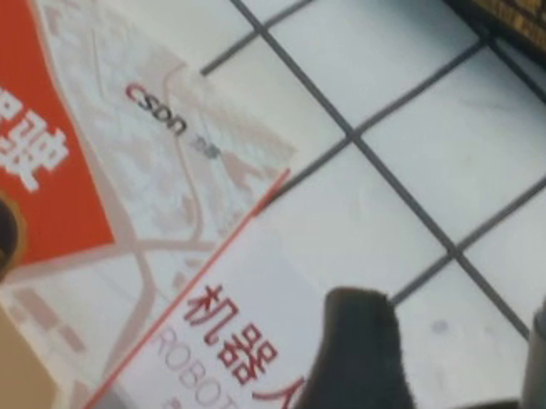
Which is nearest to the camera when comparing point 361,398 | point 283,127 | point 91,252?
point 361,398

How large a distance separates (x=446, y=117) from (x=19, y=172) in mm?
108

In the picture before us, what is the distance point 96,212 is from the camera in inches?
9.21

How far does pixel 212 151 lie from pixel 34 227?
0.045m

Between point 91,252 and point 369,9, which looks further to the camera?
point 369,9

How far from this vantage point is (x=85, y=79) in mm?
247

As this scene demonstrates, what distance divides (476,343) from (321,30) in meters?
0.092

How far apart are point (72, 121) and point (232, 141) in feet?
0.127

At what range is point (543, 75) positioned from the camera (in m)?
0.267

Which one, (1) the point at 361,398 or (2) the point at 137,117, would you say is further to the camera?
(2) the point at 137,117

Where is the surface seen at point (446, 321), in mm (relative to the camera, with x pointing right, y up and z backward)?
(41, -28, -242)

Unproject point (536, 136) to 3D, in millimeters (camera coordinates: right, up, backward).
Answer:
(67, 18, -260)

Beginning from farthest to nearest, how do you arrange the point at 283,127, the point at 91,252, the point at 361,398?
the point at 283,127 > the point at 91,252 > the point at 361,398

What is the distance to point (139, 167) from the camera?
0.239 metres

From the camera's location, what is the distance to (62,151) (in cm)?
23.9

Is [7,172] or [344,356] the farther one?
[7,172]

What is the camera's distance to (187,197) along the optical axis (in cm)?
23.7

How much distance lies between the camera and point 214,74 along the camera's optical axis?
0.267m

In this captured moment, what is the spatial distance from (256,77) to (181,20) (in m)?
0.027

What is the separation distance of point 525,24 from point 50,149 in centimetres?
12.3

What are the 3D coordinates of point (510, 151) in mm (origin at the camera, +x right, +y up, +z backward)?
(60, 14, -259)

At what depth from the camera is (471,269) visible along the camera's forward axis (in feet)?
0.810

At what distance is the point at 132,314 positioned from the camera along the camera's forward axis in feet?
0.742
